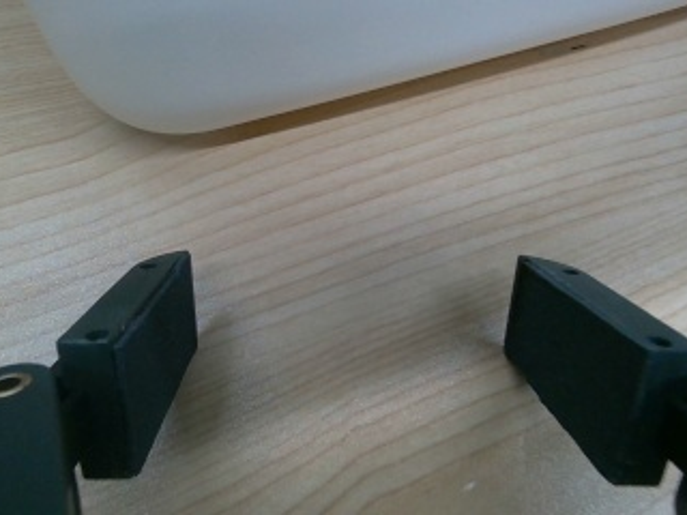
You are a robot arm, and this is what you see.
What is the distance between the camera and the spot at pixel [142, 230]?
11.8cm
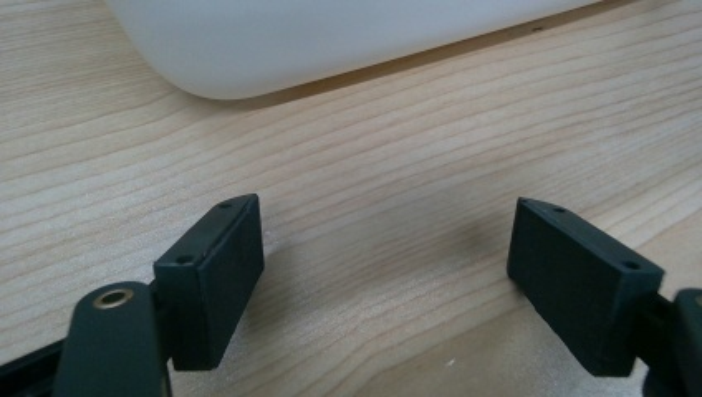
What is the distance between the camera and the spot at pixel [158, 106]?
13.6cm
